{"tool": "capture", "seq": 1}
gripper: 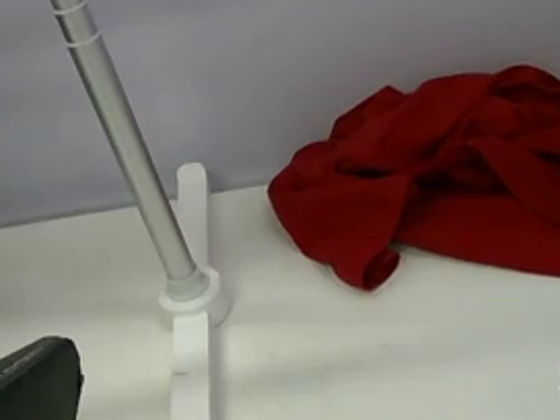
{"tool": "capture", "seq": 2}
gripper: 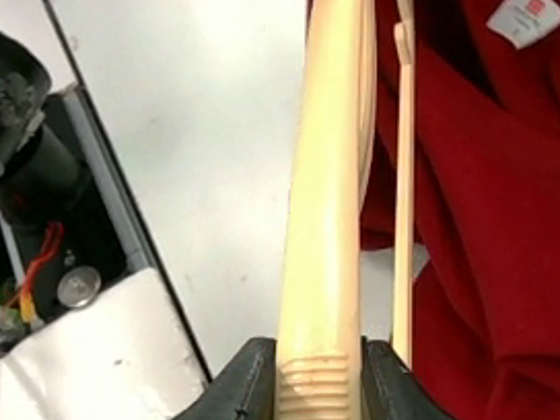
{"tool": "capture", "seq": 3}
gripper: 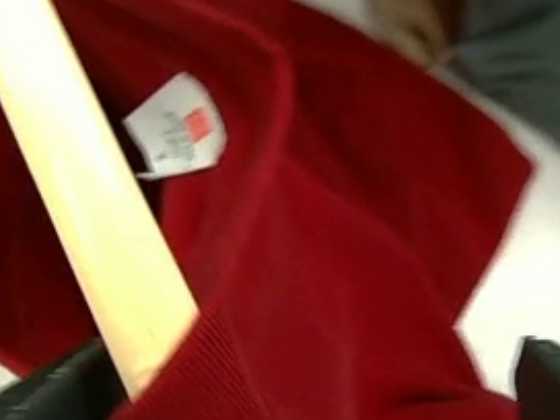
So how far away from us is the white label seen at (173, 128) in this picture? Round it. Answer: 17 centimetres
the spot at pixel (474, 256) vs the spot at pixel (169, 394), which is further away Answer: the spot at pixel (474, 256)
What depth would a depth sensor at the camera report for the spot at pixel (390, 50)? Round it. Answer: 46 centimetres
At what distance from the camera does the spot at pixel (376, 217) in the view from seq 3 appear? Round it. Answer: 41 centimetres
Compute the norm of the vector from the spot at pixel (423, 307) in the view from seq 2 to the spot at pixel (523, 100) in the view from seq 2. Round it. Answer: 11 centimetres
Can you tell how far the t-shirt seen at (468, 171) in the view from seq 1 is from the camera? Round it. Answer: 72 centimetres
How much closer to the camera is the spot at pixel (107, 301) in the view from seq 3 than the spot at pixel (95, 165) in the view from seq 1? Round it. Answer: 72 centimetres
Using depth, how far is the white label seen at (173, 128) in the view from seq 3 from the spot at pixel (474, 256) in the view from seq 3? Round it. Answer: 29 centimetres
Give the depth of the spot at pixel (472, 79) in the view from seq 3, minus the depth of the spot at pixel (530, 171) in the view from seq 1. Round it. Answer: -23 centimetres
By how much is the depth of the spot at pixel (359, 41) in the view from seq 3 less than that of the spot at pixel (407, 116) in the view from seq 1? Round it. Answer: 30 centimetres
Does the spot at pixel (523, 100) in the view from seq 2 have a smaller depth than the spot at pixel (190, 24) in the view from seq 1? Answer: yes
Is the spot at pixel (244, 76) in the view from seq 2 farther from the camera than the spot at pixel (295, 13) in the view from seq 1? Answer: no
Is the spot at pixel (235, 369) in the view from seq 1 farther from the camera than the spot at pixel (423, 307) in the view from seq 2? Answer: yes
